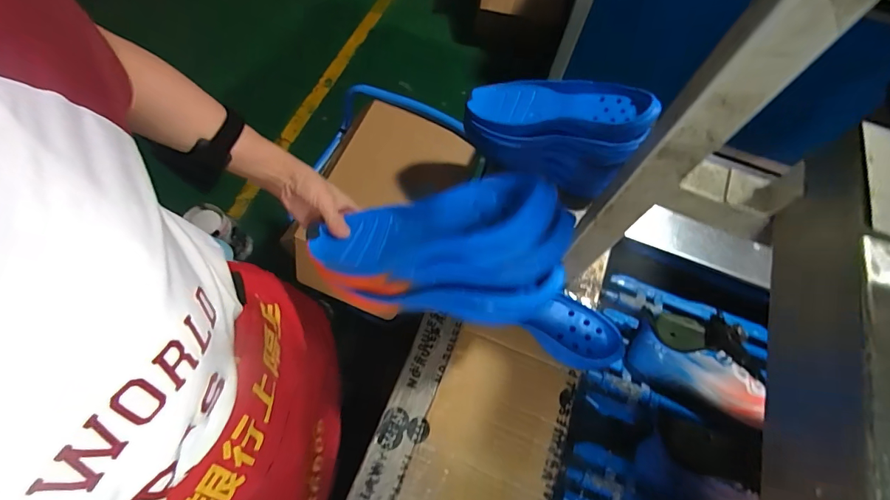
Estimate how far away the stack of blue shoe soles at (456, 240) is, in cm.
45.4
